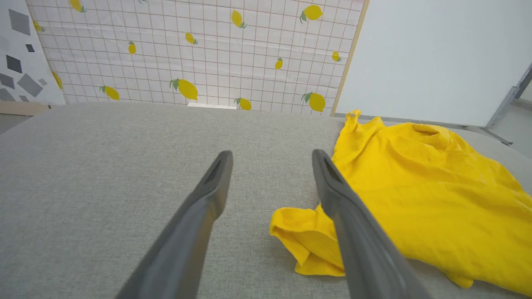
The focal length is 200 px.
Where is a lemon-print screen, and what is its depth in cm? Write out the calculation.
Pixel: (187, 54)
Opposite edges: (45, 57), (349, 57)
Apparent size = 349 - 45 = 304 px
Real size ≈ 124.9 cm
Depth = focal length * real size / apparent size = 200 * 124.9 / 304 = 82.2 cm
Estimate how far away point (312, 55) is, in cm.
83.1
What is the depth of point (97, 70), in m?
0.82
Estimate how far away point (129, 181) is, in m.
0.23
